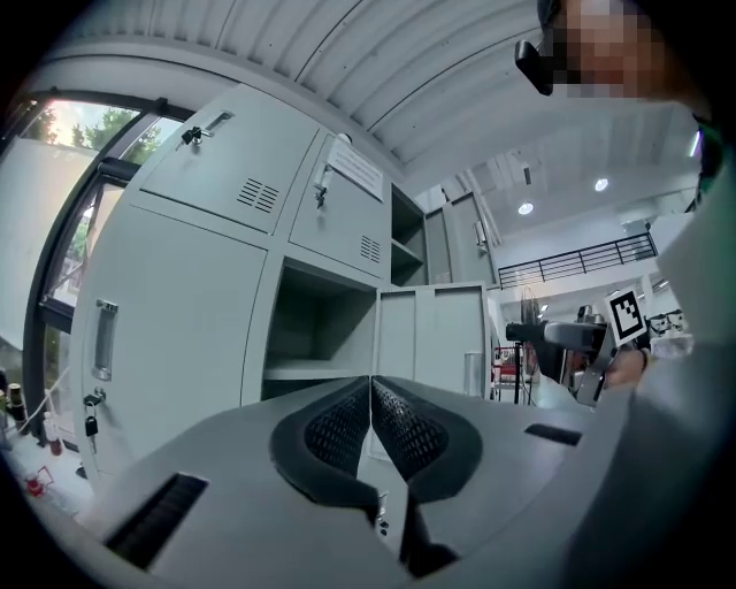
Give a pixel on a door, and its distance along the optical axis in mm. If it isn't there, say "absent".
(x=435, y=339), 363 mm
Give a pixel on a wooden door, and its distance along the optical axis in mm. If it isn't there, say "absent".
absent
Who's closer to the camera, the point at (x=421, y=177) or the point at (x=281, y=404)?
point at (x=281, y=404)
